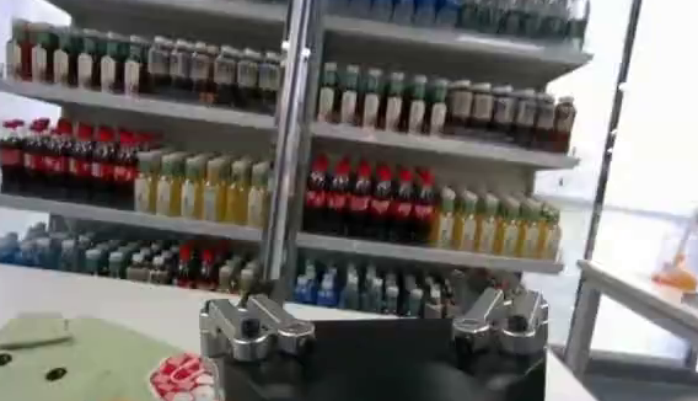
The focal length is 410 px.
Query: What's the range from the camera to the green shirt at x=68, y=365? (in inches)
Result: Around 16 in.
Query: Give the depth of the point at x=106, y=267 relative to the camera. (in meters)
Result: It's about 1.37 m away.
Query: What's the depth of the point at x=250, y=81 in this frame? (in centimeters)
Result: The point at x=250, y=81 sits about 132 cm away.
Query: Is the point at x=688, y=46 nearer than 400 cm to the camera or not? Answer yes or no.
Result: Yes.
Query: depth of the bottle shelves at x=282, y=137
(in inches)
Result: Roughly 48 in.
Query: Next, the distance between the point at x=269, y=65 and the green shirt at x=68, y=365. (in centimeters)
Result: It's about 110 cm.
